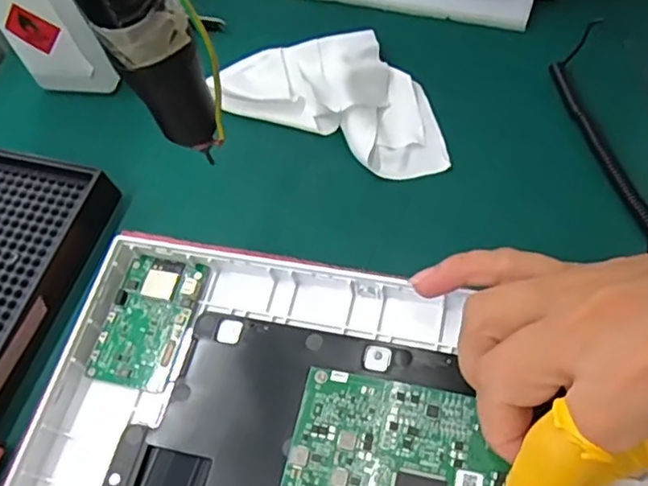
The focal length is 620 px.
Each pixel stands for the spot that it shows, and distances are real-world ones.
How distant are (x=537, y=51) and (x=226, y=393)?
10.49 inches

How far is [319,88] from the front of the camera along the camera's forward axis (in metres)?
0.346

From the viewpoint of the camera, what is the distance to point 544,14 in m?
0.375

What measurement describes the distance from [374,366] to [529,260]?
8.2 centimetres

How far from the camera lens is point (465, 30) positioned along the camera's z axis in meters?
0.381

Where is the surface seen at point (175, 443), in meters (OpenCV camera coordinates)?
(-0.063, 0.086, 0.269)

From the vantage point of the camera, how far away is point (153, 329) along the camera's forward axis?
29.8 centimetres

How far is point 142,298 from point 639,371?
0.219m

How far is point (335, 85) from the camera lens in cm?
34.4

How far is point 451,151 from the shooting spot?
1.110 ft

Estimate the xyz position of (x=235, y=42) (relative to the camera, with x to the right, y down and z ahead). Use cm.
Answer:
(-5.7, -13.0, 40.4)

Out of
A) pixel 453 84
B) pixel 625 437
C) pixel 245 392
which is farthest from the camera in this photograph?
pixel 453 84

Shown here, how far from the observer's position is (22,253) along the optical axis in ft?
1.073

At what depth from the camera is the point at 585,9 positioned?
377 millimetres

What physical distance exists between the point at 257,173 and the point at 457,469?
0.191 metres

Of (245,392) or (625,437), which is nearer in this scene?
(625,437)

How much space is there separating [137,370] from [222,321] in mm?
44

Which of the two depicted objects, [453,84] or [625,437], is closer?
[625,437]

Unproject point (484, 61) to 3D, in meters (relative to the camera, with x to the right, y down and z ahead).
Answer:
(0.096, -0.109, 0.371)

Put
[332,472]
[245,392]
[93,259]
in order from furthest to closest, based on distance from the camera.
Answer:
[93,259]
[245,392]
[332,472]

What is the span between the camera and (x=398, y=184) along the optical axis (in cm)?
33.2

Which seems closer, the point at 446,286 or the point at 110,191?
the point at 446,286
